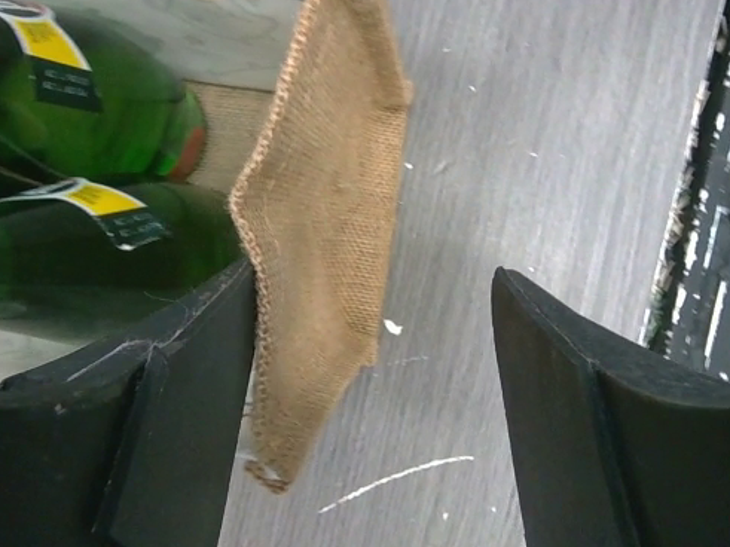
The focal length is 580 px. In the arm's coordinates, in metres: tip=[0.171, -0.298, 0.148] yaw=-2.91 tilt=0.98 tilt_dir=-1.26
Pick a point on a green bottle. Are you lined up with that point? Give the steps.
Green bottle: pixel (37, 88)
Spot straight below the gripper: (413, 268)
Offset right in the picture ≈ -0.112 m
Offset up in the picture ≈ 0.058 m
Picture right, in the arm's axes = (cos(yaw), sin(yaw)) = (cos(-2.91), sin(-2.91)) = (-0.973, -0.230)
Picture up, in the arm's axes = (-sin(yaw), cos(yaw)) = (0.230, -0.973)
Move = offset right · picture right + offset up · picture up = -0.112 · (-0.973, -0.230) + 0.058 · (0.230, -0.973) = (0.122, -0.031) m
Target = tip + move = (0.171, -0.298) + (0.122, -0.031) = (0.293, -0.329) m
Length of the move = √(0.122² + (-0.031)²) = 0.126 m
Lined up (within 0.02 m)? 0.126 ≥ 0.02, so no
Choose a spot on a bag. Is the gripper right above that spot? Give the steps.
Bag: pixel (272, 24)
Spot straight below the gripper: (413, 268)
Offset right in the picture ≈ -0.038 m
Offset up in the picture ≈ 0.081 m
Picture right, in the arm's axes = (cos(yaw), sin(yaw)) = (cos(-2.91), sin(-2.91)) = (-0.973, -0.230)
Picture up, in the arm's axes = (-sin(yaw), cos(yaw)) = (0.230, -0.973)
Move = offset right · picture right + offset up · picture up = -0.038 · (-0.973, -0.230) + 0.081 · (0.230, -0.973) = (0.056, -0.070) m
Target = tip + move = (0.171, -0.298) + (0.056, -0.070) = (0.227, -0.368) m
Length of the move = √(0.056² + (-0.070)²) = 0.090 m
Lined up (within 0.02 m)? 0.090 ≥ 0.02, so no
